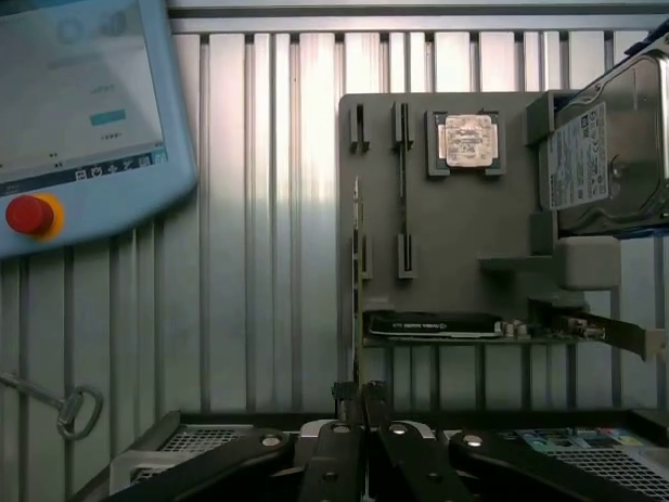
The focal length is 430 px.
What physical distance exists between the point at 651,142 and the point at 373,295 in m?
0.213

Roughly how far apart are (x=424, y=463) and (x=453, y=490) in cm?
1.1

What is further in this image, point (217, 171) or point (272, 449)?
point (217, 171)

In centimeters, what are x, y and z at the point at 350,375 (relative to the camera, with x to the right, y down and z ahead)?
(1.4, 10.7, 36.6)

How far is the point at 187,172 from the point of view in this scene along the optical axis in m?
0.338

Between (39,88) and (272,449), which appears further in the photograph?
(39,88)

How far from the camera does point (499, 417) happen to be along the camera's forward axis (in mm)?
353

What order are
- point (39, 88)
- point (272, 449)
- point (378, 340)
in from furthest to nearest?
1. point (39, 88)
2. point (378, 340)
3. point (272, 449)

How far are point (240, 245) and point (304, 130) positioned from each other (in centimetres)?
11.5

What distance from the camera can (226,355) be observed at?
36.7cm

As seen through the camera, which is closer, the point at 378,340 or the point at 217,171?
the point at 378,340

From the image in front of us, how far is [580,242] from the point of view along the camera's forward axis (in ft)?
0.747

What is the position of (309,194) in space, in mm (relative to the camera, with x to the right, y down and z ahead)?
(-22, -49, 372)

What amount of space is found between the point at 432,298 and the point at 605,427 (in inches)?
6.93

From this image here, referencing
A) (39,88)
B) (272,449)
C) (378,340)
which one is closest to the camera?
(272,449)

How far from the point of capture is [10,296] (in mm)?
368

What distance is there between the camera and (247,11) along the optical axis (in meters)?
0.381

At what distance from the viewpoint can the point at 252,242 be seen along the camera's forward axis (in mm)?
370

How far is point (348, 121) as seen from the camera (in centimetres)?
36.9

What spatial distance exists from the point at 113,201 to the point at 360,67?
23.6cm

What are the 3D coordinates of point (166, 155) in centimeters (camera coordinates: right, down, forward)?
(-13.3, -7.6, 33.8)

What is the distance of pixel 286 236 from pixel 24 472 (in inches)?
11.98

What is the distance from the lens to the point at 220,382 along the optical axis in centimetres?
36.6
